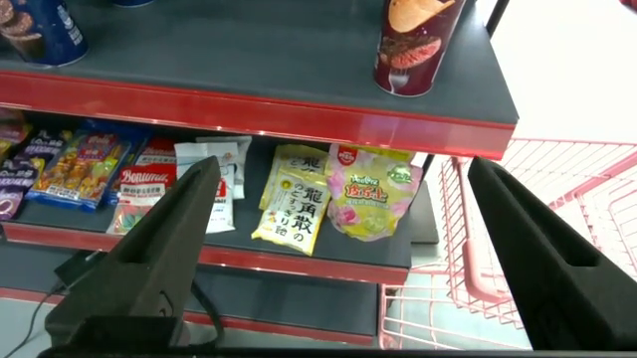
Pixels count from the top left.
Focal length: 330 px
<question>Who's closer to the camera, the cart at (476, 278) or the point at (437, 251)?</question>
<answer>The cart at (476, 278) is nearer.</answer>
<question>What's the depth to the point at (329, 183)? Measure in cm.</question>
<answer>I'd say 62.5 centimetres.</answer>
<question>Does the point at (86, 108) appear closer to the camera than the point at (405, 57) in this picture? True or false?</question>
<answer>false</answer>
